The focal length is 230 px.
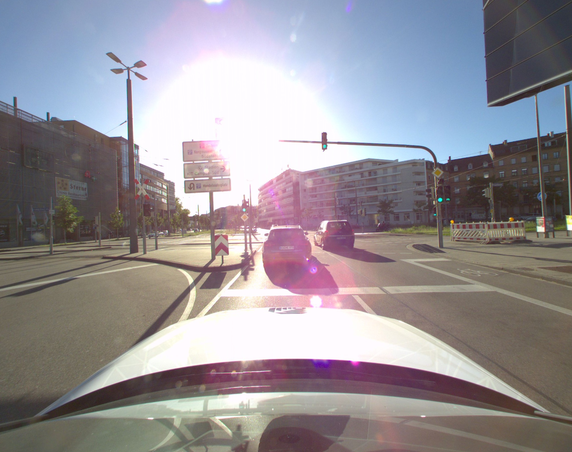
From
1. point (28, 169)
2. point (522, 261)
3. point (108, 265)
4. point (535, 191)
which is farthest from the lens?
point (535, 191)

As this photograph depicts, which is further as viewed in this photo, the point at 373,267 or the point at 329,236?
the point at 329,236

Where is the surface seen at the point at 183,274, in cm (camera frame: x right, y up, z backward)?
(-326, -153, -729)

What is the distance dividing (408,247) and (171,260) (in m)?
11.9

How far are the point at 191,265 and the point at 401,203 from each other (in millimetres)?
71204

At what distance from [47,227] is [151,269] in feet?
175

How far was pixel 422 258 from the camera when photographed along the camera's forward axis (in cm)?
904

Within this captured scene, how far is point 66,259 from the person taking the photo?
47.1ft

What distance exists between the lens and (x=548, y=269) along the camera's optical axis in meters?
6.17

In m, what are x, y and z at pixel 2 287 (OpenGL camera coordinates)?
(-8.66, -1.86, -6.93)

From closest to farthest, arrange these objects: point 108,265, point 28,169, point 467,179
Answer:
point 108,265
point 28,169
point 467,179

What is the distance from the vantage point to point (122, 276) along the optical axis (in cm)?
759

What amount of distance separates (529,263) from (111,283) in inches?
492

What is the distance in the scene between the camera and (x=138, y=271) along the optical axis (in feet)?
27.9

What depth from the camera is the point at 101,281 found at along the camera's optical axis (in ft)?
22.9

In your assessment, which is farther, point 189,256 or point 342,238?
point 342,238

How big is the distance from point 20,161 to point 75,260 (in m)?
48.3

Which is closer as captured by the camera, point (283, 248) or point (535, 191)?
point (283, 248)

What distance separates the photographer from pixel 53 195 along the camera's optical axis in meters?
44.4

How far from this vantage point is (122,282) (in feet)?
22.0

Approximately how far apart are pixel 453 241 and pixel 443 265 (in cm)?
772

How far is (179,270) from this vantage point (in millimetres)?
8090

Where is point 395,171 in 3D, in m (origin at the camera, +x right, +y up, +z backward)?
(33.62, 16.53, -70.18)
